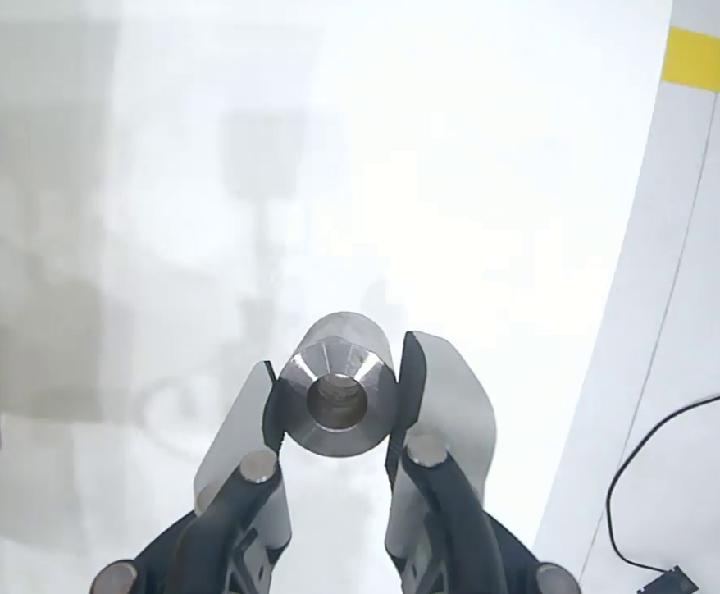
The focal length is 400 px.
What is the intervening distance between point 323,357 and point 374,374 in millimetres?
14

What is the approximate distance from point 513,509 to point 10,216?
1.225ft

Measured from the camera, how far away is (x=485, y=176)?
0.753ft

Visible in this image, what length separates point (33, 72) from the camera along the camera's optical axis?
8.55 inches

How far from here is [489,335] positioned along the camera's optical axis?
0.245 meters

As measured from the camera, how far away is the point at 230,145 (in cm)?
22.5

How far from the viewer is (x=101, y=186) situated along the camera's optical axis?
22.8cm

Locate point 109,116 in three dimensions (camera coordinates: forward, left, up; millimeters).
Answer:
(222, 137, 99)

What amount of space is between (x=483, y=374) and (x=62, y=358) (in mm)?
267

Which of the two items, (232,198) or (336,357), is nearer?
(336,357)

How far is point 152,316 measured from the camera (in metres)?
0.240

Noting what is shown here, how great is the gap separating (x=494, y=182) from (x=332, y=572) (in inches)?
11.15

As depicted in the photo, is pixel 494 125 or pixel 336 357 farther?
pixel 494 125

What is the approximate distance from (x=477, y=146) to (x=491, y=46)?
0.164 ft

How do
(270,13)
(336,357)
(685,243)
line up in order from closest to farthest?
1. (336,357)
2. (270,13)
3. (685,243)

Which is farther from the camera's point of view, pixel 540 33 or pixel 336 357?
pixel 540 33

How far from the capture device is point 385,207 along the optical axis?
232mm

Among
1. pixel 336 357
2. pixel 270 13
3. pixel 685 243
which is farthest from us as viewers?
pixel 685 243

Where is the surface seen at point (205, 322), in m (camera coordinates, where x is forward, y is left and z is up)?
(0.241, 0.095, -0.017)

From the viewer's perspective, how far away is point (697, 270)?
83.4 centimetres

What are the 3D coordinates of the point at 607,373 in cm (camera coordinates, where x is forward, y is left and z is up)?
(85.8, -54.6, -17.2)

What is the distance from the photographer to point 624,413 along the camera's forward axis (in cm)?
86.9

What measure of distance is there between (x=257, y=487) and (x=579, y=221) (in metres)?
0.231
